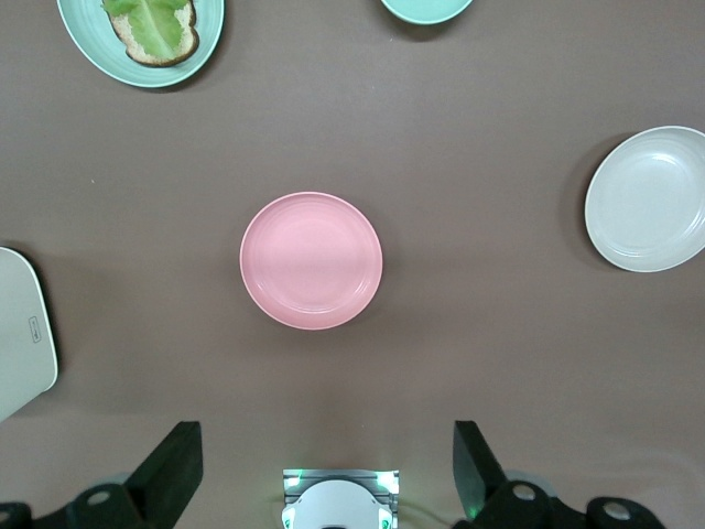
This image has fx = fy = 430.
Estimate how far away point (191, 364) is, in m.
0.660
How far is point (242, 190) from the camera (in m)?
0.590
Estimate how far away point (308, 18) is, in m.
0.532
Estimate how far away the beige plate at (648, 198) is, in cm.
59.2
